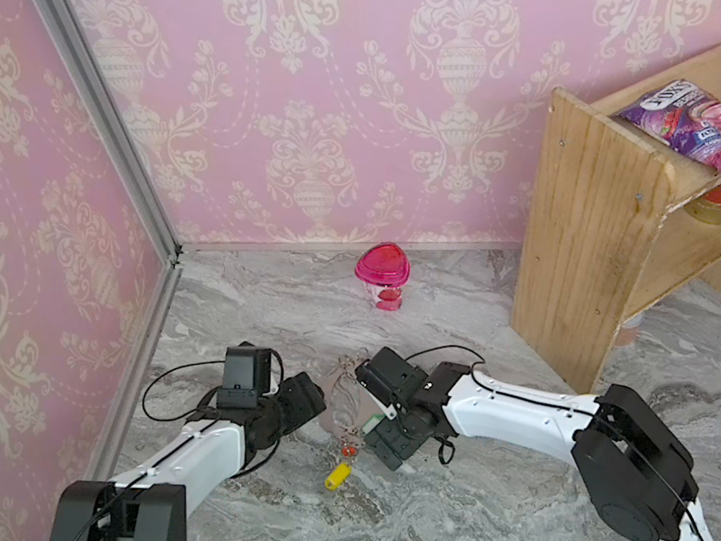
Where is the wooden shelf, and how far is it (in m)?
(615, 228), 0.754 m
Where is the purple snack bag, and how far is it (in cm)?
(690, 121), 73.1 cm
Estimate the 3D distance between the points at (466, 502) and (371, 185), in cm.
61.2
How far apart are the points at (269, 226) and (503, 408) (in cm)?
78.2
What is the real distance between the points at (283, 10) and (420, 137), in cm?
30.7
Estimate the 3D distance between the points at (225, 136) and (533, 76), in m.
0.556
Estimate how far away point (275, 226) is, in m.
1.237
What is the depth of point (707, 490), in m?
0.902
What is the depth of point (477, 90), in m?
1.000
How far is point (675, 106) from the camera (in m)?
0.751
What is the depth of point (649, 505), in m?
0.538
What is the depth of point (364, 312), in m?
1.129
